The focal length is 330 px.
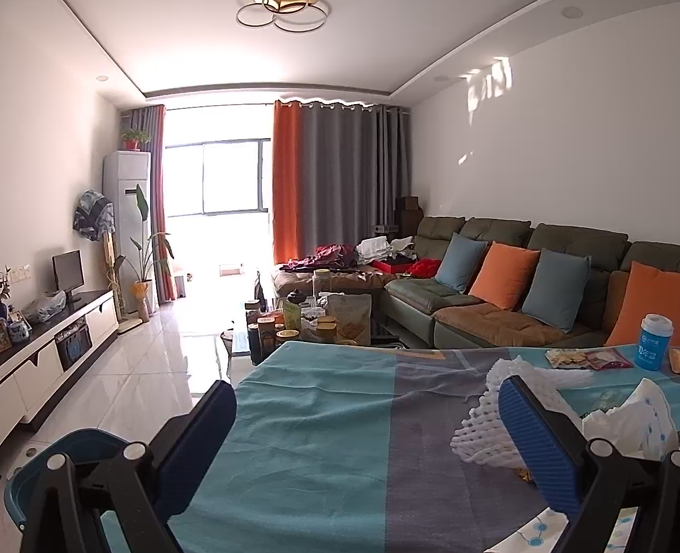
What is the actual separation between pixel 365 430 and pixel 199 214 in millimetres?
3951

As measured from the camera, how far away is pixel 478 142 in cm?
252.6

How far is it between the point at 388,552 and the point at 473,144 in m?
3.029

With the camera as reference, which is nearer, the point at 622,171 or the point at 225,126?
the point at 622,171

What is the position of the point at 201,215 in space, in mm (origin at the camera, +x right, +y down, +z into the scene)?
(-1703, -746, 3726)

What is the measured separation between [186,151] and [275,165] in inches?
47.58

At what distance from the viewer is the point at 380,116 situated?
360.0 centimetres

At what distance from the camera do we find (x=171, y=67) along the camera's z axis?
2.222m

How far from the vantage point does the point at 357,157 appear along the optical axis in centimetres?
363.8

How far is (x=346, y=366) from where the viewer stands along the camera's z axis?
1.354 feet

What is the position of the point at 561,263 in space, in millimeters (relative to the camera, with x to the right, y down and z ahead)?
(1062, -71, 1317)

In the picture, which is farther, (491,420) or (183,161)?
(183,161)

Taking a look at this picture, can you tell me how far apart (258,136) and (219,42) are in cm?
164.9

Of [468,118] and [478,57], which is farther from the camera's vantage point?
[468,118]

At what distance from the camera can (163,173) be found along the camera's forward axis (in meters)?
3.159

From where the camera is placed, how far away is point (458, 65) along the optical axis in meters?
2.313

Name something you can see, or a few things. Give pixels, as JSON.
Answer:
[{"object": "blue bin", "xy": [76, 444]}]

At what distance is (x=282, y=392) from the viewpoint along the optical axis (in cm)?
34.5
